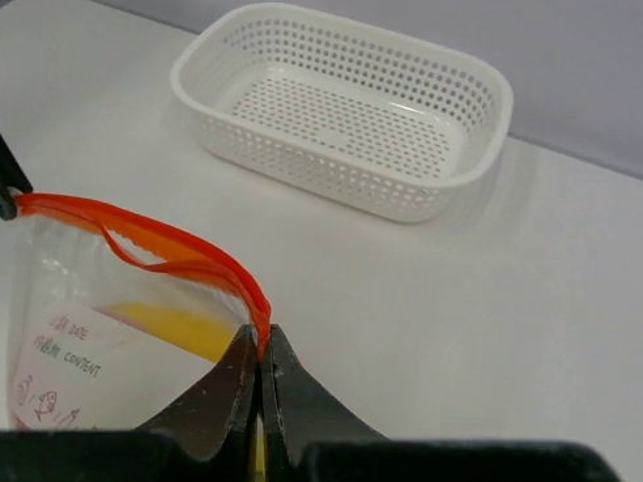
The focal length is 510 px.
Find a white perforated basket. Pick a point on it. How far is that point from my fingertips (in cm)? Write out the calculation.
Where the fingertips would meet: pixel (260, 333), depth ≈ 14.9 cm
White perforated basket: pixel (375, 119), depth ≈ 65.1 cm
Forward = object depth - fingertip depth = 65.1 - 14.9 = 50.2 cm
Right of the fingertips ≈ 13.5 cm
Down from the fingertips ≈ -20.5 cm
Straight-line distance = sqrt(forward^2 + right^2 + down^2) = sqrt(50.2^2 + 13.5^2 + (-20.5)^2) = 55.9 cm
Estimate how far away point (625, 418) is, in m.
0.43
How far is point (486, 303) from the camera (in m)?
0.50
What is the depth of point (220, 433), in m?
0.07
